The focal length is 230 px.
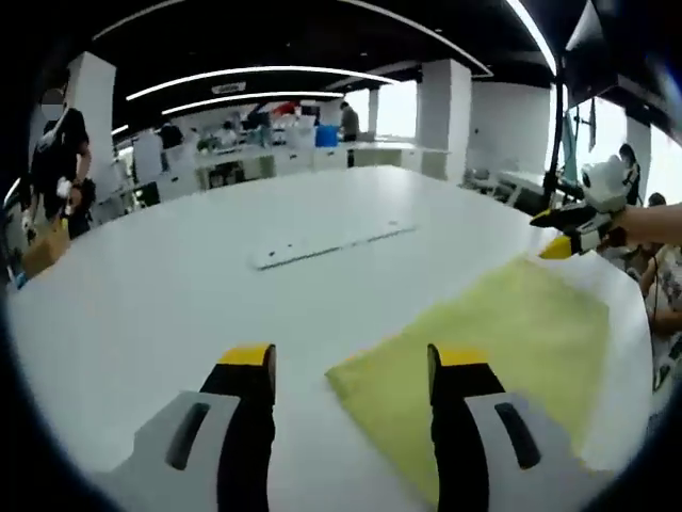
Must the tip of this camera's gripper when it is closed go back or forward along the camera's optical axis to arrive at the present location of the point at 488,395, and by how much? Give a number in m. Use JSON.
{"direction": "back", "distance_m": 0.067}

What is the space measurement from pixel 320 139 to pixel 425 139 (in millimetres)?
2468

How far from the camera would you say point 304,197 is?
585mm

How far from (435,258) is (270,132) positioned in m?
5.069

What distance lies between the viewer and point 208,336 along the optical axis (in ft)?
0.613

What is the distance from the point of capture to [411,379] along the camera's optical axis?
0.157m

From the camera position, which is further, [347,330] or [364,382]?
[347,330]

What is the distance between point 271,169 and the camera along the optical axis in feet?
6.879

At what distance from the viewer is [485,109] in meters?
3.224

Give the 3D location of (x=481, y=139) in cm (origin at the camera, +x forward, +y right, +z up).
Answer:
(356.0, 261.5, 222.8)

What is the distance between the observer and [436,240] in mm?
377

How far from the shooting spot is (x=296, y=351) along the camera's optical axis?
0.185 meters

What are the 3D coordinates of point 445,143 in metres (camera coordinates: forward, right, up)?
(3.415, 1.691, 1.894)

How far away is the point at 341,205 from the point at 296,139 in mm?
1932

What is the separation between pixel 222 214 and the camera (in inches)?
19.48

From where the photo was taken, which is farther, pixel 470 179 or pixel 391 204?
pixel 470 179

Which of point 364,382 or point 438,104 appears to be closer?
point 364,382

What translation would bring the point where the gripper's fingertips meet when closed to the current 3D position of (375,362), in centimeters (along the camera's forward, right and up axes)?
(5.0, 2.4, -4.3)

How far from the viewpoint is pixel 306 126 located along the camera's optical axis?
6.814 feet

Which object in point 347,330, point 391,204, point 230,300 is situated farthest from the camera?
point 391,204

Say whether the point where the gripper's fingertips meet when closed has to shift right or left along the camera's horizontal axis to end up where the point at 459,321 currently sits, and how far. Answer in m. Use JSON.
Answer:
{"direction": "right", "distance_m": 0.117}

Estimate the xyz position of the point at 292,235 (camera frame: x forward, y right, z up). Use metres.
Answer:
(0.387, -0.101, 0.028)

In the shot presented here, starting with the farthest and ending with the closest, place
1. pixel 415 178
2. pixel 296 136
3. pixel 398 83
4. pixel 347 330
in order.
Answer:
pixel 398 83, pixel 296 136, pixel 415 178, pixel 347 330

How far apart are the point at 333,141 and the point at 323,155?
0.277m

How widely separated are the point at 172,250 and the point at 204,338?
10.64 inches

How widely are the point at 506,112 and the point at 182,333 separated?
4.925m

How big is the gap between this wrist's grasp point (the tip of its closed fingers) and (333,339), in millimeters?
82
